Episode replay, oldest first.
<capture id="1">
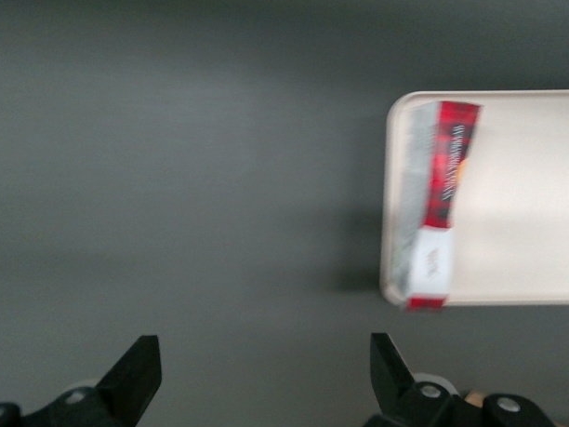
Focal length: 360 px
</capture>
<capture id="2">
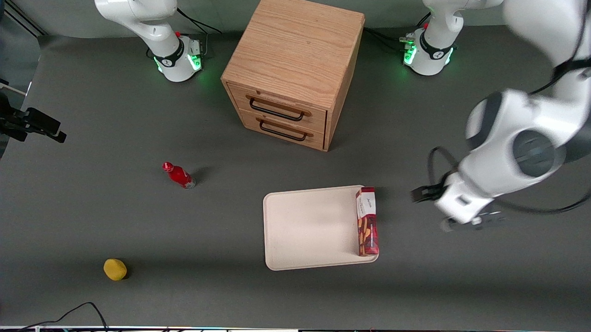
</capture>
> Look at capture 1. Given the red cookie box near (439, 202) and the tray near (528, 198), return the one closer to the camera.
The red cookie box sits closer.
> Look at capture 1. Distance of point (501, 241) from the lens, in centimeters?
That's 45.3 cm.
